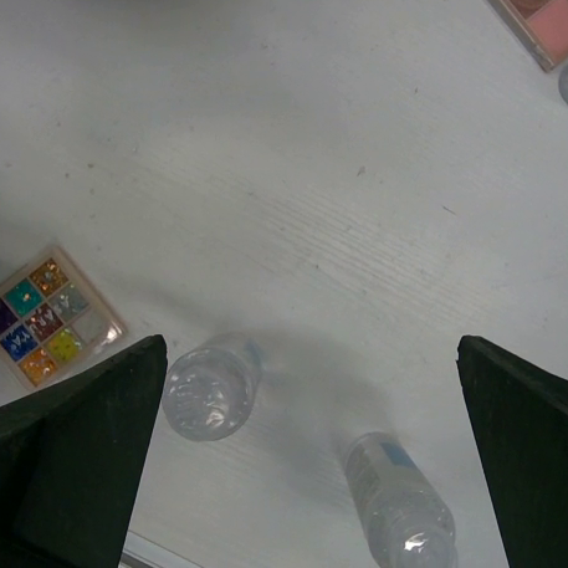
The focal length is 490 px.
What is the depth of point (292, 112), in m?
0.311
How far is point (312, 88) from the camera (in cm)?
31.2
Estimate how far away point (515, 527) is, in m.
0.108
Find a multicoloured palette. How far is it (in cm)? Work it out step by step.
Position in the image: (45, 320)
Edges: (3, 356), (91, 286)
Span in the image = sqrt((91 - 3)^2 + (356 - 286)^2) = 112 px
True span ≈ 6.7 cm
Distance = focal length * true span / span in the image = 490 * 6.7 / 112 = 29.3 cm
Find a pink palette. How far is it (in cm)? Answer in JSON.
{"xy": [537, 3], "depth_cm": 32.0}
